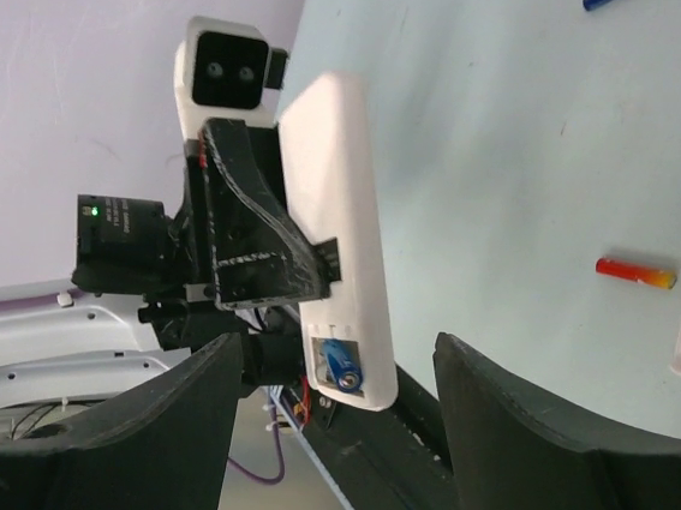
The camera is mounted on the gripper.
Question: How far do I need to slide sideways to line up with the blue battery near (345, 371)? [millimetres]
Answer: The sideways correction needed to align the end effector with the blue battery near (345, 371) is 3 mm right.

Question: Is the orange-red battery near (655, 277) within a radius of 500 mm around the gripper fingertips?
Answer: Yes.

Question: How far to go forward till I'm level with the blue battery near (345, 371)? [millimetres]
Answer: The forward offset of the blue battery near (345, 371) from the gripper's fingertips along the gripper's pointing direction is 11 mm.

